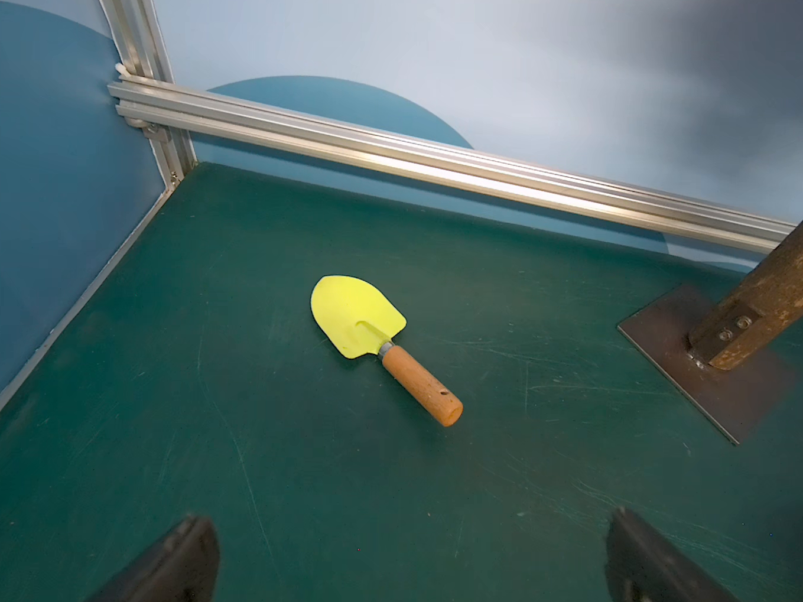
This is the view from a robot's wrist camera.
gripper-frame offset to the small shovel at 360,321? left by 4.7 cm, down by 10.4 cm and forward by 25.9 cm
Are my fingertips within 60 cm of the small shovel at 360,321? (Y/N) Y
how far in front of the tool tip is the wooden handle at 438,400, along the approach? approx. 17.5 cm
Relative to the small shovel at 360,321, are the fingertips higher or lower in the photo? lower
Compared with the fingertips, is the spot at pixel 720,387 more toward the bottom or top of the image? top
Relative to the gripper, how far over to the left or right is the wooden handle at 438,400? right by 2.2 cm
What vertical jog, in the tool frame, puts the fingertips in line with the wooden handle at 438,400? down by 12.0 cm
